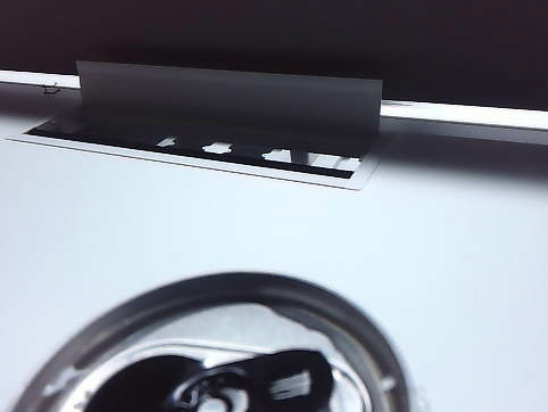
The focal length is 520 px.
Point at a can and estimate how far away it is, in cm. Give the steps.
Location: (226, 375)
Opposite edges: (35, 376), (406, 376)
Size in the image = 406 − 35 = 371 px
Real size ≈ 18.4 cm
Distance from the camera = focal length × real size / size in the image = 520 × 18.4 / 371 = 25.8 cm
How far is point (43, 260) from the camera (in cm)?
35.0
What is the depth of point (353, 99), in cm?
47.9
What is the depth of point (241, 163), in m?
0.460
